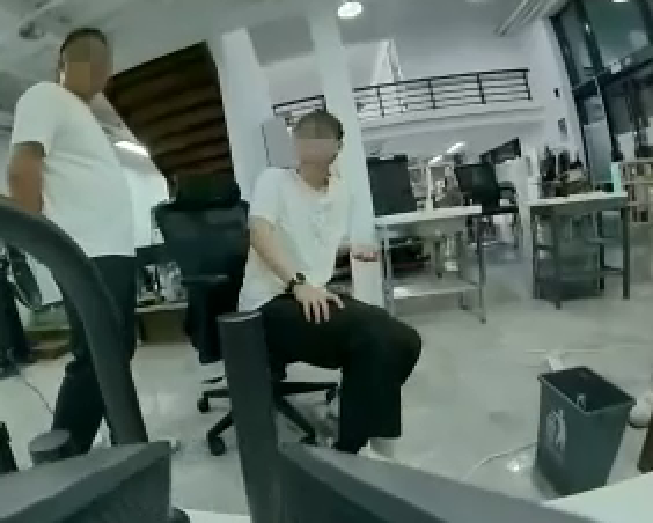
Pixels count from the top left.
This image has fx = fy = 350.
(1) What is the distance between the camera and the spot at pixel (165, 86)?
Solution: approx. 342.9 cm
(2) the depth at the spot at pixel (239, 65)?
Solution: approx. 345.5 cm
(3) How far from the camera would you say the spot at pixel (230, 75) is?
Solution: approx. 304.6 cm
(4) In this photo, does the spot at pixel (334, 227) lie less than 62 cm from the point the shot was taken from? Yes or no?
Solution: no
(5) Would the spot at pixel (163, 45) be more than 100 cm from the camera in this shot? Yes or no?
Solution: yes
